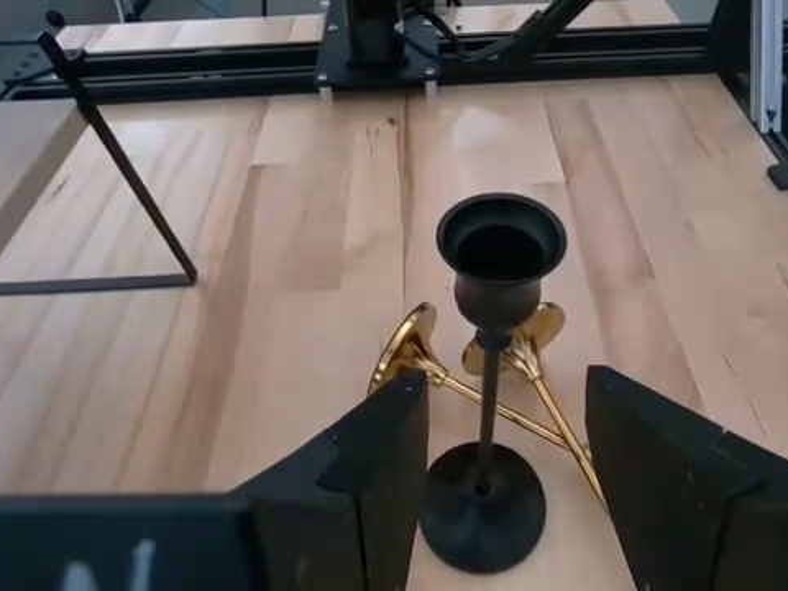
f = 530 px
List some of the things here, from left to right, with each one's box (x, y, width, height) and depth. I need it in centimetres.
- black candlestick holder: [420, 194, 146, 379], 27.5 cm
- gold candlestick holder: [463, 302, 143, 204], 29.6 cm

